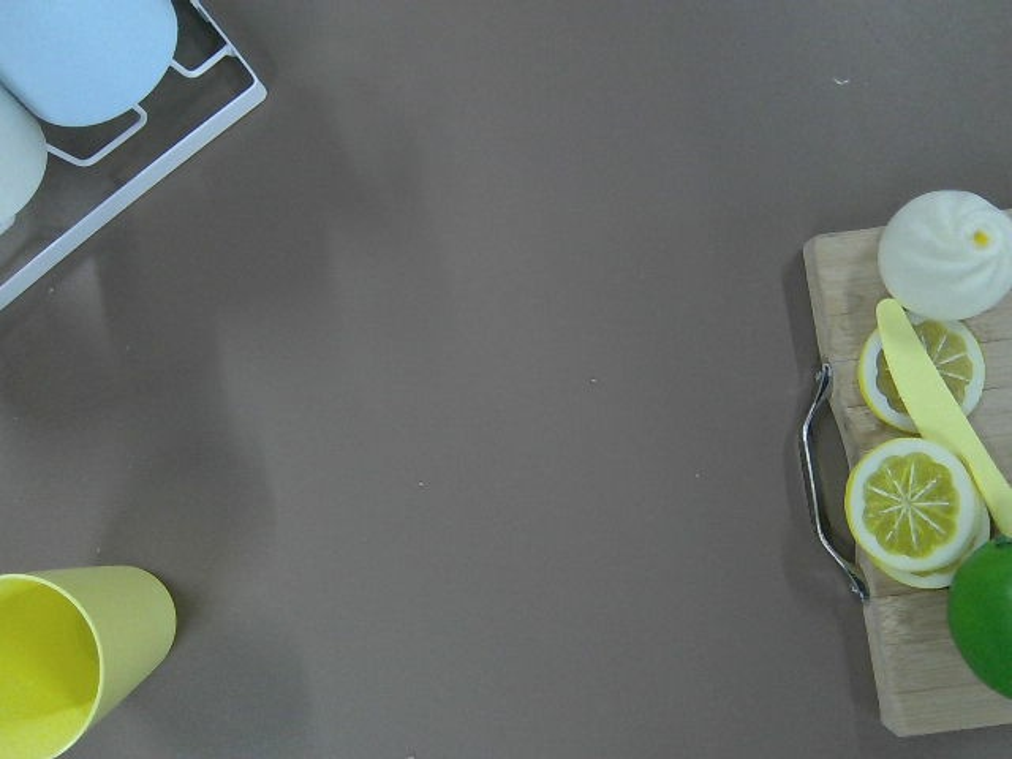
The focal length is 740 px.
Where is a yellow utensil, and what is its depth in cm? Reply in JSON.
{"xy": [932, 396], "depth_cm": 33.6}
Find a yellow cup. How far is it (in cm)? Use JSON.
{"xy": [73, 657], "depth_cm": 35.4}
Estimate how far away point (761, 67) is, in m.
0.377
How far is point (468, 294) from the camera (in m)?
0.374
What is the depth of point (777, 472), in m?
0.361
